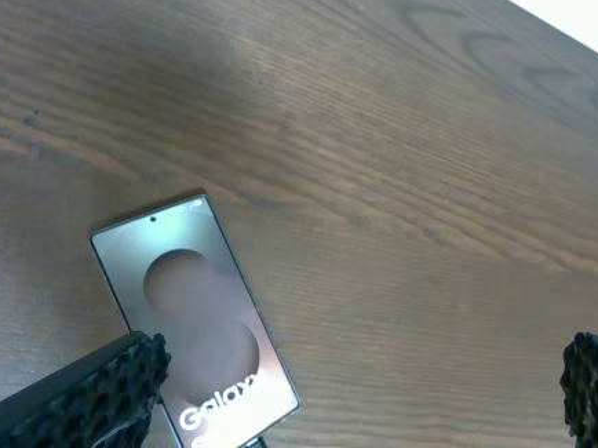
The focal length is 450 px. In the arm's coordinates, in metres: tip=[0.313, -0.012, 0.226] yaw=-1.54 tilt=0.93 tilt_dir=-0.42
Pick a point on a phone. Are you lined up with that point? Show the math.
Phone: at (171, 269)
Where the gripper would land if lowered straight down: (179, 358)
Offset right in the image ≈ -0.013 m
Offset up in the image ≈ 0.054 m
Image right, in the arm's axes = (cos(yaw), sin(yaw)) = (cos(-1.54), sin(-1.54)) = (0.031, -1.000)
Image up, in the arm's axes = (-sin(yaw), cos(yaw)) = (1.000, 0.031)
Move = offset right × image right + offset up × image up = -0.013 × (0.031, -1.000) + 0.054 × (1.000, 0.031) = (0.054, 0.015) m
New position = tip + move = (0.313, -0.012) + (0.054, 0.015) = (0.367, 0.003) m
Distance to move = √(0.054² + 0.015²) = 0.056 m
Lined up (within 0.02 m)? 0.056 ≥ 0.02, so no
